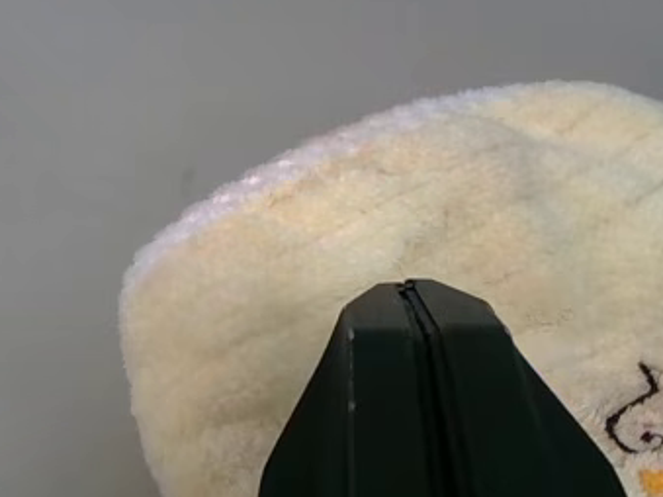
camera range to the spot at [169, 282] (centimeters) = 13.4
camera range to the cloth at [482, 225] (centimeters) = 14.2
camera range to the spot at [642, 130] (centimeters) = 16.4
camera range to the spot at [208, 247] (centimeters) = 13.5
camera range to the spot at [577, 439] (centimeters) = 6.6
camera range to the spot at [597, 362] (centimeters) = 14.0
